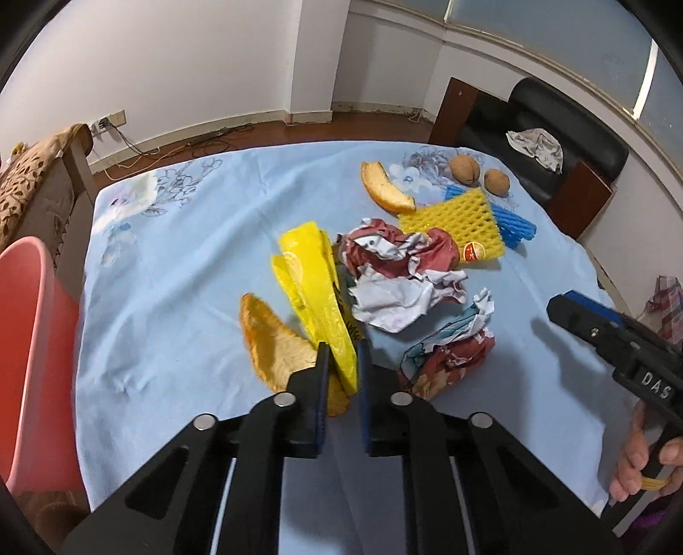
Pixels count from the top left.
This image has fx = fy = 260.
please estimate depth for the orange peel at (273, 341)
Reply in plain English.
From the lens, the orange peel at (273, 341) is about 120 millimeters away.
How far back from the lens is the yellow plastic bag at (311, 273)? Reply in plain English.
The estimated depth of the yellow plastic bag at (311, 273) from the camera is 132 millimeters.
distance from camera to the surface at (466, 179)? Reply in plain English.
The estimated depth of the surface at (466, 179) from the camera is 267 millimeters.
